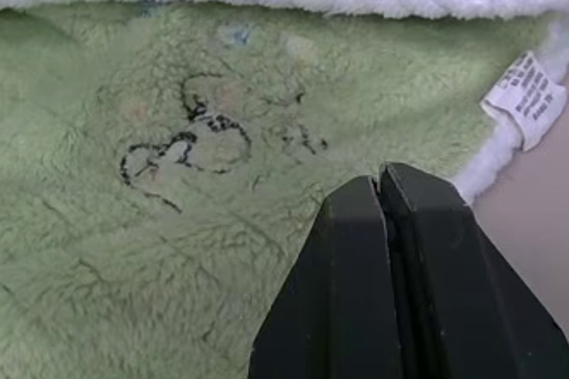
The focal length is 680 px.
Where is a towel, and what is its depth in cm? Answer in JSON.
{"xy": [69, 126], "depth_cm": 15.5}
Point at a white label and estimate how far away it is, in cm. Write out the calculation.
Position in the image: (525, 95)
Edges: (502, 75), (551, 125)
Span in pixels = √((551 − 502)² + (125 − 75)²) = 70 px
Actual span ≈ 1.6 cm
Distance from the camera = focal length × actual span ÷ span in pixels = 680 × 1.6 ÷ 70 = 15.5 cm
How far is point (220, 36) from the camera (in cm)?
16.8
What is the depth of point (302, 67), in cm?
16.5
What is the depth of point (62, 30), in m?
0.176
